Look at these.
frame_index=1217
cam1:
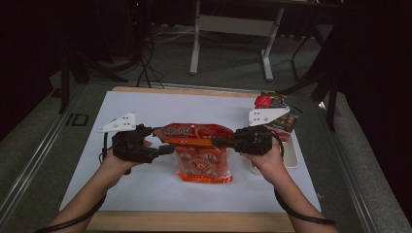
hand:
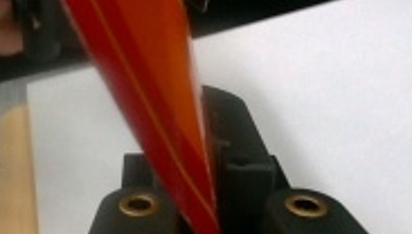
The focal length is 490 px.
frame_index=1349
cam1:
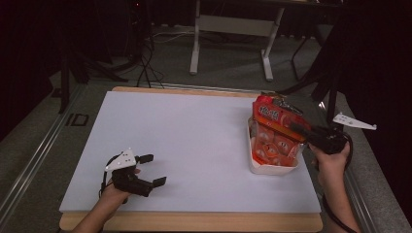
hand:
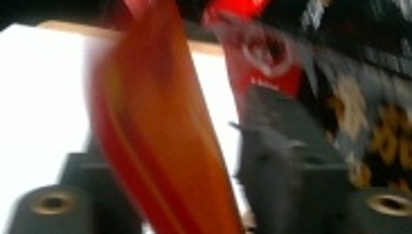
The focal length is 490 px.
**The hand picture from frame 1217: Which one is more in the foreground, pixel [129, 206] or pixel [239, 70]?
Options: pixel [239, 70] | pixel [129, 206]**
pixel [129, 206]

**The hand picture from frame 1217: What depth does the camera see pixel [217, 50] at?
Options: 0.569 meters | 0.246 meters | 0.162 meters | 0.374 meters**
0.569 meters

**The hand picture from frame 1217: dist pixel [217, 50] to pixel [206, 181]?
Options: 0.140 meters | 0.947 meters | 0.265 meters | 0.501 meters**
0.501 meters

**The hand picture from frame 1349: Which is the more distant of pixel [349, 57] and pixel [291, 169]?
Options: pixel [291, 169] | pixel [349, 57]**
pixel [349, 57]

